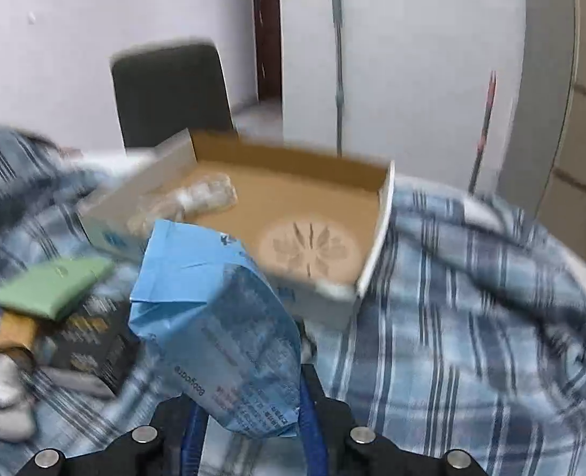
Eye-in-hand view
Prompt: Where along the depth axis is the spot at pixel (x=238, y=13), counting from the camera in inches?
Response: about 121.5 inches

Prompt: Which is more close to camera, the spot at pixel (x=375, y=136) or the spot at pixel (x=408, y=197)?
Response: the spot at pixel (x=408, y=197)

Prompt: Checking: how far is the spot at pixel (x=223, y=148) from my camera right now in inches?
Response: about 14.7 inches

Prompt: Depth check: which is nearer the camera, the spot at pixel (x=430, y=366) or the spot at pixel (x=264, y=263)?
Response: the spot at pixel (x=430, y=366)

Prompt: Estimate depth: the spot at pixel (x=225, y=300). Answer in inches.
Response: about 3.0 inches

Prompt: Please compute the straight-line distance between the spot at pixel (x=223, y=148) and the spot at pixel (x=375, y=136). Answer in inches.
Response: about 42.2 inches

